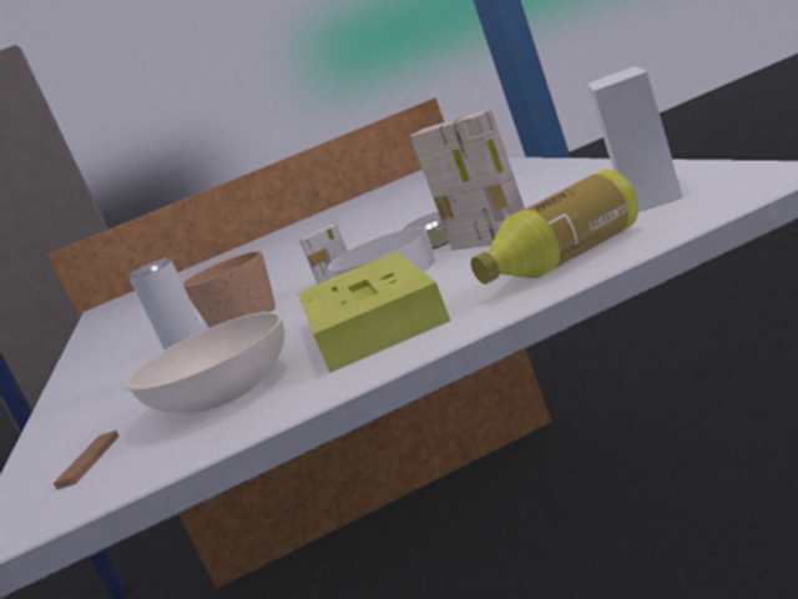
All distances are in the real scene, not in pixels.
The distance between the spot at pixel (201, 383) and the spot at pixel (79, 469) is 14.2 centimetres.
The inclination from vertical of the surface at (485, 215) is 0°.
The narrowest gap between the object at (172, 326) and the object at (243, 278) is 6.5 centimetres.
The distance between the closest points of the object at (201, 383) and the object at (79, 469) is 4.4 centimetres.
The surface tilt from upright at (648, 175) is 0°.
